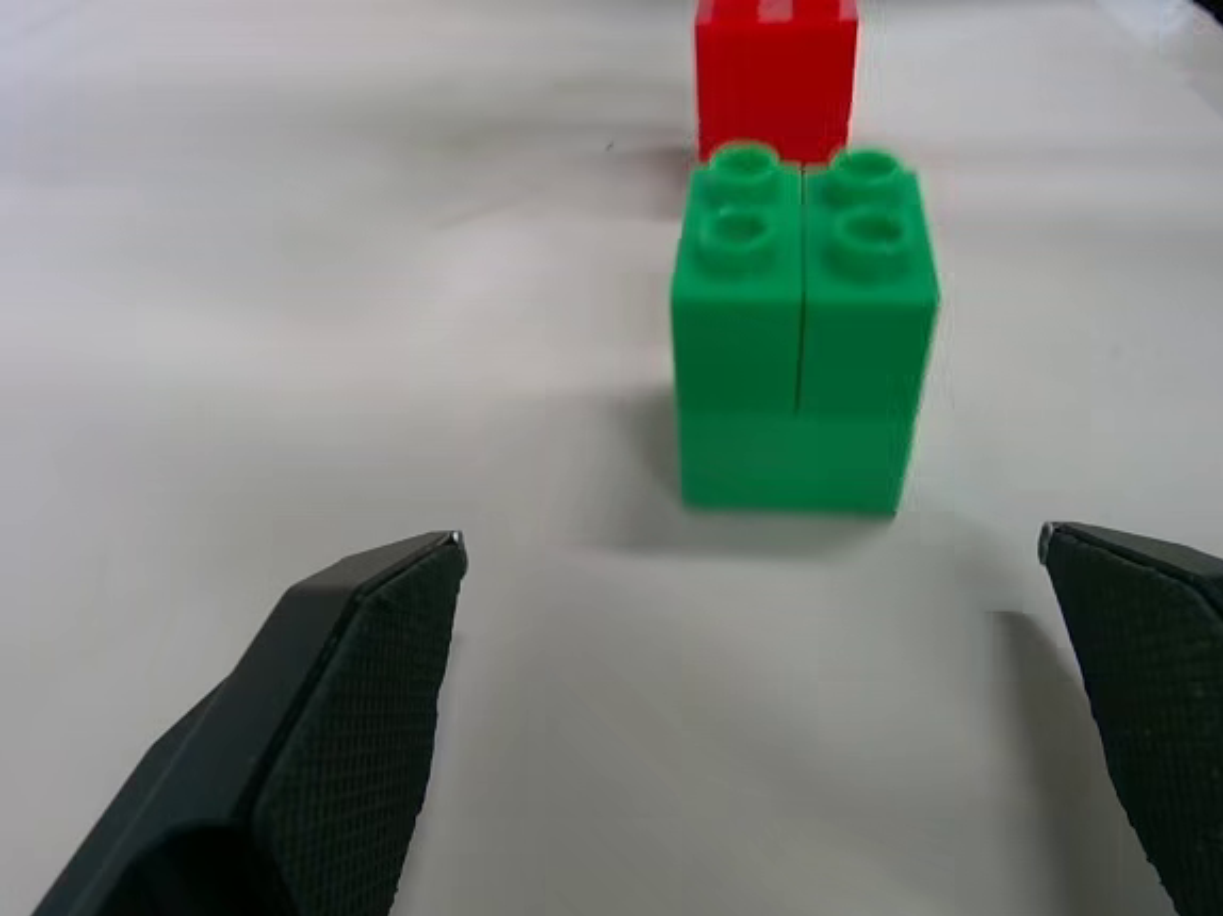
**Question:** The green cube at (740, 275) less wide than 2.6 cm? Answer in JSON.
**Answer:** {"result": true}

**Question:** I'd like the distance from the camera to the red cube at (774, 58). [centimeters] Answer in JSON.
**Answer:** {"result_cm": 16.3}

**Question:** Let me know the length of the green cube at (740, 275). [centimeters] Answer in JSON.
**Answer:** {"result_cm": 3.6}

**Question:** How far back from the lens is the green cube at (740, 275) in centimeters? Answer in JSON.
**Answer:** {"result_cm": 9.9}

